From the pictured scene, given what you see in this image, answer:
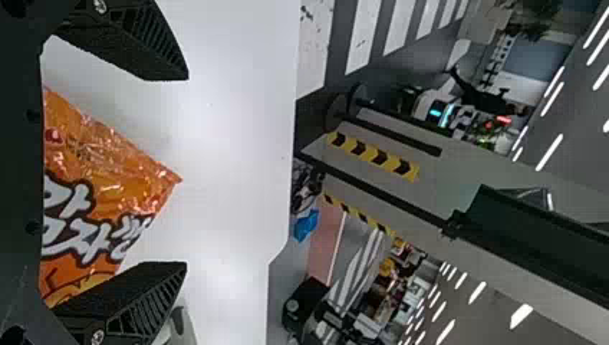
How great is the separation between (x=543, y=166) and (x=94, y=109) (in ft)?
29.269

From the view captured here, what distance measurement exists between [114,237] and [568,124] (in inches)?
360.78

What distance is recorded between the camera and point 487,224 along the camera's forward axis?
4.812 ft

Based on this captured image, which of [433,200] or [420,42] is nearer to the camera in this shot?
[433,200]

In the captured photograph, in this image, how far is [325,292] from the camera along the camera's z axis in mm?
3778

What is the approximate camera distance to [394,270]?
10595 mm

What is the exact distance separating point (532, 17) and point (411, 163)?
42.259 feet

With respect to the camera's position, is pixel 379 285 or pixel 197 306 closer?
pixel 197 306

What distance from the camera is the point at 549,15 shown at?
10.991 meters

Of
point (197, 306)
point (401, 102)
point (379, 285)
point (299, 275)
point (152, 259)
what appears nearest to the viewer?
point (152, 259)

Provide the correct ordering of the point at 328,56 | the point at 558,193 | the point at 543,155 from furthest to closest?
the point at 543,155, the point at 558,193, the point at 328,56

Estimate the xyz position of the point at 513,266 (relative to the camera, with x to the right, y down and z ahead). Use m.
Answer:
(1.499, 0.687, 2.215)

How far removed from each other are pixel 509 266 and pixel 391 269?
8.792 meters

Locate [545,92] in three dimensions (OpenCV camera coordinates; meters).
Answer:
(9.362, -3.054, 12.011)

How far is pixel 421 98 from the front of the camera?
3.824 meters

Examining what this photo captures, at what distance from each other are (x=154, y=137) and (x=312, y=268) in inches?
153.86

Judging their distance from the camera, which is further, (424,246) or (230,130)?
(424,246)

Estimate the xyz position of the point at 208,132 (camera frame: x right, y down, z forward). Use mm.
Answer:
(-134, -53, 437)

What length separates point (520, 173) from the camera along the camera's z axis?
8.159 ft

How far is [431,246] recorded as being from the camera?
2530 mm

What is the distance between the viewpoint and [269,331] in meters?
3.671

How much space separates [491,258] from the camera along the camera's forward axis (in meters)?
2.278

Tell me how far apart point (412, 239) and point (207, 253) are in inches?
92.57
